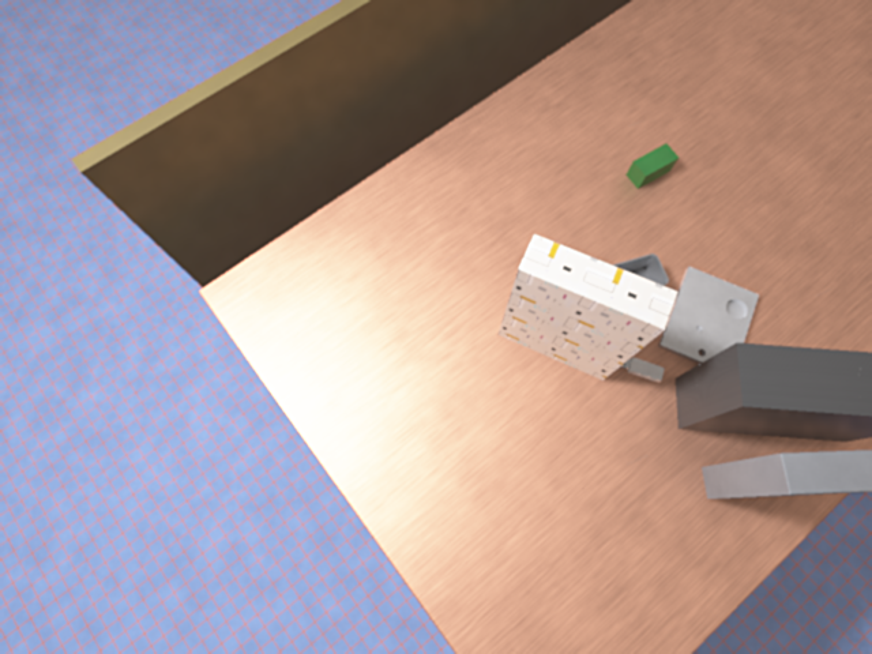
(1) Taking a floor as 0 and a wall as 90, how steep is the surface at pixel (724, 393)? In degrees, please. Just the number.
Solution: 90
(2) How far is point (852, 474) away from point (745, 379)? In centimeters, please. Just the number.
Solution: 10.6
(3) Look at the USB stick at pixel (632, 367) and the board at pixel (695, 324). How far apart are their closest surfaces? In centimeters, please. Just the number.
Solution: 2.4
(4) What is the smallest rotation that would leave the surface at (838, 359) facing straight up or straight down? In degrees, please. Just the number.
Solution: 0
